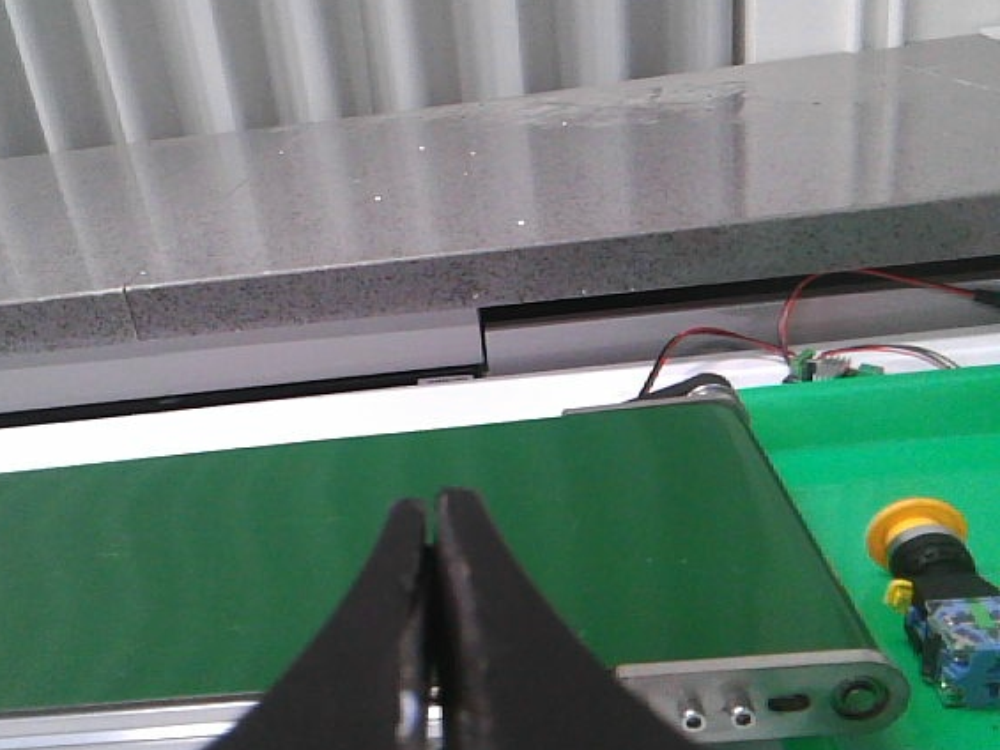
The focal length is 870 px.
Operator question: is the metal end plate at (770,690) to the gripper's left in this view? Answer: no
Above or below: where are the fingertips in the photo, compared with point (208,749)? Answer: In the photo, the fingertips are above point (208,749).
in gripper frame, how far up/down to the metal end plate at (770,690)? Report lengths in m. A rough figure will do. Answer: The TCP, moving up or down in the gripper's frame to center on the metal end plate at (770,690), needs to go 0.12 meters down.
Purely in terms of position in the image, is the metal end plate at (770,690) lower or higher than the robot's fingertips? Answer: In the image, the metal end plate at (770,690) appears lower than the robot's fingertips.
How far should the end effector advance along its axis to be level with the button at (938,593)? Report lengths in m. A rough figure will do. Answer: Depth-wise, along the approach, the button at (938,593) lies in front of the fingers by 0.17 meters.
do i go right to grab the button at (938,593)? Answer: yes
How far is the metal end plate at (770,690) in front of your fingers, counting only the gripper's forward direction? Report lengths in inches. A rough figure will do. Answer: The gripper's remaining advance to be level with the metal end plate at (770,690) is 4 inches.
